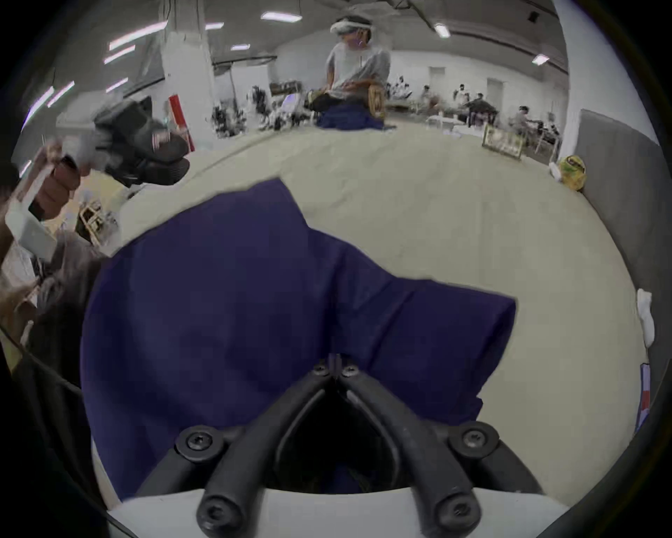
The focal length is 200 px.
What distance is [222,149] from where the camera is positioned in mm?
544

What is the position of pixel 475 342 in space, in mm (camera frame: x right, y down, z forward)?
(79, 41, 91)

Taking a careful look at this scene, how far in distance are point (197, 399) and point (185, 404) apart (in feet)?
0.04

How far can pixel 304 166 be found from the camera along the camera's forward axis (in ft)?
0.96

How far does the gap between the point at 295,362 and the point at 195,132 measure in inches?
192.07

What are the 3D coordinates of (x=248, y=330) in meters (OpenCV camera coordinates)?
(-0.055, 0.039, 0.114)

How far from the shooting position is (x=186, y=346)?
10.4 centimetres

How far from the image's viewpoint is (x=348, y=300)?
0.408 feet

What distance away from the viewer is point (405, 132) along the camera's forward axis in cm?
44.0

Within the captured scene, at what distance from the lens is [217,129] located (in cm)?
265.0

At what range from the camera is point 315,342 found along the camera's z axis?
0.12 meters

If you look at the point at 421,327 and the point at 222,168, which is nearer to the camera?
the point at 421,327

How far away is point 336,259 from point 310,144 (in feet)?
1.22

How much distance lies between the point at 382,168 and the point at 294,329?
0.26m

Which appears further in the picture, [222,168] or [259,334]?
[222,168]

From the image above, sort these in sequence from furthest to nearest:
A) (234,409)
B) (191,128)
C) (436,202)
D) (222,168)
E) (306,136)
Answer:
(191,128), (306,136), (222,168), (436,202), (234,409)

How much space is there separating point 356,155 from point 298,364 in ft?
1.07

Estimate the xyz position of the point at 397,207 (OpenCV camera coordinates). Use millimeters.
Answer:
(64, -65, 198)

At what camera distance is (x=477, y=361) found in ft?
0.28

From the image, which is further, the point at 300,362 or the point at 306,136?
the point at 306,136

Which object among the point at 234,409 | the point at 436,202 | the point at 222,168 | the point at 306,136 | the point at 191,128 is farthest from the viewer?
the point at 191,128

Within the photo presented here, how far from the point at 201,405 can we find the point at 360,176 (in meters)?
0.29

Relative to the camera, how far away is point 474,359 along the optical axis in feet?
0.29
